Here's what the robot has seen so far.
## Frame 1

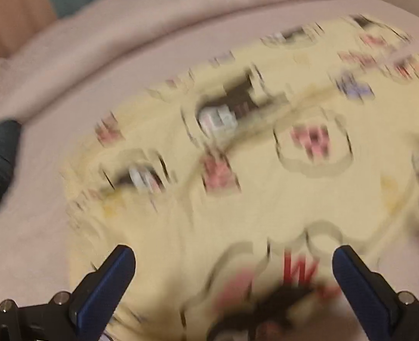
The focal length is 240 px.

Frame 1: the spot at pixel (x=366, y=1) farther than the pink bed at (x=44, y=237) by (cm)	24.9
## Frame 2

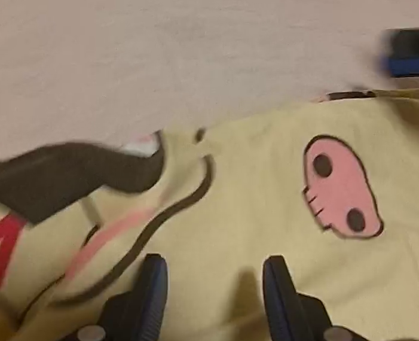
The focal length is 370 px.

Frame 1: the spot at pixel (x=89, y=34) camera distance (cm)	48.1
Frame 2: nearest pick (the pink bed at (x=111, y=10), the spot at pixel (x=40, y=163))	spot at pixel (x=40, y=163)
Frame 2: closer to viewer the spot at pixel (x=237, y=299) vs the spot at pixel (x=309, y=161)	spot at pixel (x=237, y=299)
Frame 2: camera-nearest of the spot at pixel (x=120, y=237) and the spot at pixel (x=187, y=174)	spot at pixel (x=120, y=237)
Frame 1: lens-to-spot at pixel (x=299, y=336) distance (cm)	13.4
